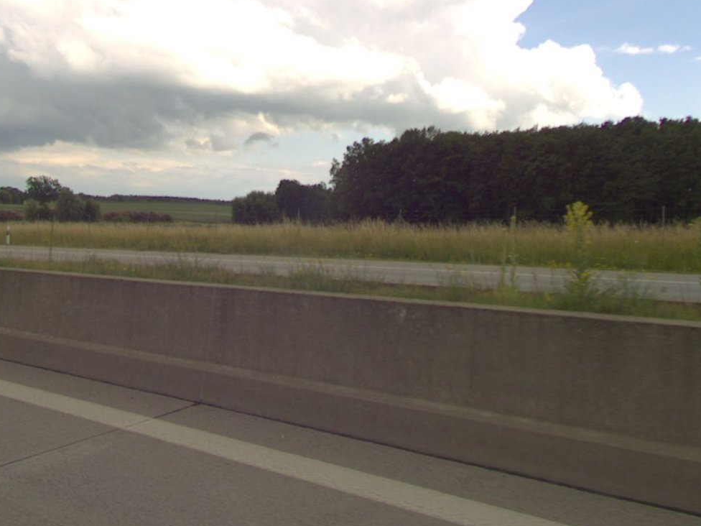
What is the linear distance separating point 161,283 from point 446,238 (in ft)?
78.9

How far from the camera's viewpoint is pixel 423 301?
477cm

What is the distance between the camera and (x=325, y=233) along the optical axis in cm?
3141

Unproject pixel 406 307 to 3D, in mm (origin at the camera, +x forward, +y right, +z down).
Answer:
(4804, 341, 274)

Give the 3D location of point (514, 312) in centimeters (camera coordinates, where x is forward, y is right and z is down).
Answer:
(448, 93, 27)

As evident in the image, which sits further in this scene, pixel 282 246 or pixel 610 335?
pixel 282 246

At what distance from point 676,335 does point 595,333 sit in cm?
38

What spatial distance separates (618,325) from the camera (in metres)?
4.21

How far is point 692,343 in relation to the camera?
4024mm

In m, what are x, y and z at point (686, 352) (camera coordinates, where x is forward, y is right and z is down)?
(4.06, 1.67, 0.42)

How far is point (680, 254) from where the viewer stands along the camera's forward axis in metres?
24.9

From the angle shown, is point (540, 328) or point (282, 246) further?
point (282, 246)

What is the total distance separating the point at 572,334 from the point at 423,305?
894mm

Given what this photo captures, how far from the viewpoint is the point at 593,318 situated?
4.26m

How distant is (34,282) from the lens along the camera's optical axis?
681cm

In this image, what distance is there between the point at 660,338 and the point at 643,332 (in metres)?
0.08

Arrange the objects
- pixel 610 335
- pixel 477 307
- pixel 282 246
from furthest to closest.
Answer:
pixel 282 246, pixel 477 307, pixel 610 335

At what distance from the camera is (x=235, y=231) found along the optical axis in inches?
1398

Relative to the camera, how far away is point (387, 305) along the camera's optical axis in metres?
4.91

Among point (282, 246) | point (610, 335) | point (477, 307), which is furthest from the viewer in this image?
point (282, 246)

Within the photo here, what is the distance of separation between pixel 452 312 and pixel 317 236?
90.2ft

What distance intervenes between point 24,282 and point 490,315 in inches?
186
